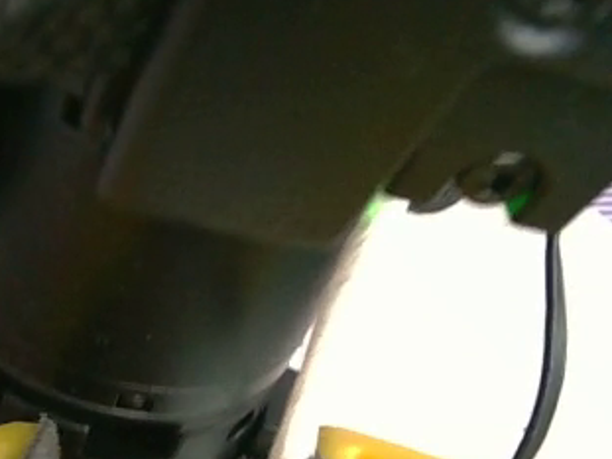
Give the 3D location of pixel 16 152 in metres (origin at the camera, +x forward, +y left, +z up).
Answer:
(0.078, 0.030, 0.008)

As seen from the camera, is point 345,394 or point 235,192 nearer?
point 235,192

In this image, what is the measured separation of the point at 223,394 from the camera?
0.10m

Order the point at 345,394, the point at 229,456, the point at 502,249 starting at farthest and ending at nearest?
the point at 502,249, the point at 345,394, the point at 229,456

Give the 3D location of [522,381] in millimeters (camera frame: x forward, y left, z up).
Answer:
(522, -132, -94)

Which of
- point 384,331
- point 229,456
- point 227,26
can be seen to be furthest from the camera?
point 384,331

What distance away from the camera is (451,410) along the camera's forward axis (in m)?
0.49

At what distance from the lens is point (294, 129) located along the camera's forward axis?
57 millimetres

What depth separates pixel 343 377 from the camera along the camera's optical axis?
0.47 m

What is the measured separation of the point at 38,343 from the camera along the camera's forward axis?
0.09 m

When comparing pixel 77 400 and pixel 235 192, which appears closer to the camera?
pixel 235 192

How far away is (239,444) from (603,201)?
2.212 ft

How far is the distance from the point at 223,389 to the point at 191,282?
0.068 feet

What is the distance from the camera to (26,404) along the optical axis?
9.4 cm

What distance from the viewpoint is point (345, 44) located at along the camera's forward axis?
2.05 inches

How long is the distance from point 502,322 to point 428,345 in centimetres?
6.5

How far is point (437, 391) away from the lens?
493 mm

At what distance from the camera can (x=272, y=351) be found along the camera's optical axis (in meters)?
0.10

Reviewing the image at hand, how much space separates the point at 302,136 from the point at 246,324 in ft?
0.12

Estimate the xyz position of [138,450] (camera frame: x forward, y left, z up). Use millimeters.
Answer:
(100, 22, -28)

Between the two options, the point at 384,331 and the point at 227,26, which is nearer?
the point at 227,26

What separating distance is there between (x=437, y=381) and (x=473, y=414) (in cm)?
2.7
